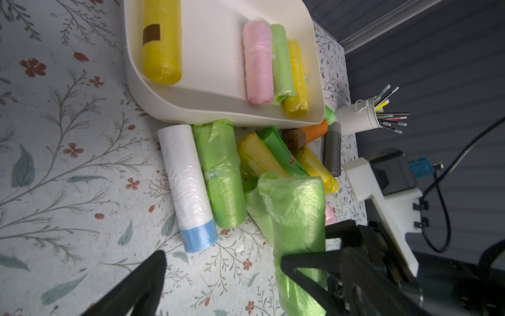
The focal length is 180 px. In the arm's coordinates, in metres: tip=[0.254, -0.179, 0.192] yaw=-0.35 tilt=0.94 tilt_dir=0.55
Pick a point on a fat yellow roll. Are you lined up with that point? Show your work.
Fat yellow roll: at (295, 103)
Where the gripper would land if lowered vertically: (162, 224)
Gap right in the picture: about 0.233 m
Gap up in the picture: about 0.218 m
Picture right, in the arm's axes = (cos(yaw), sin(yaw)) = (cos(-0.35), sin(-0.35)) = (0.939, -0.343)
Picture up, in the arm's axes = (-sin(yaw), cos(yaw)) = (0.343, 0.939)
Move = gap right * picture right + gap up * picture up = 0.233 * (0.939, -0.343) + 0.218 * (0.343, 0.939) = (0.294, 0.125) m
Target = tip + move = (0.254, -0.179) + (0.294, 0.125) = (0.548, -0.054) m
Length of the move = sqrt(0.294^2 + 0.125^2) = 0.319 m
Lined up (within 0.02 m)? 0.319 >= 0.02, so no
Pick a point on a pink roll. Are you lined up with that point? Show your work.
Pink roll: at (256, 34)
Where the gripper would land if lowered vertically: (162, 224)
Gap right in the picture: about 0.110 m
Gap up in the picture: about 0.296 m
Picture right, in the arm's axes = (cos(yaw), sin(yaw)) = (cos(-0.35), sin(-0.35)) = (0.939, -0.343)
Picture up, in the arm's axes = (-sin(yaw), cos(yaw)) = (0.343, 0.939)
Move = gap right * picture right + gap up * picture up = 0.110 * (0.939, -0.343) + 0.296 * (0.343, 0.939) = (0.205, 0.240) m
Target = tip + move = (0.254, -0.179) + (0.205, 0.240) = (0.459, 0.061) m
Length of the move = sqrt(0.205^2 + 0.240^2) = 0.316 m
Lined up (within 0.02 m)? 0.316 >= 0.02, so no
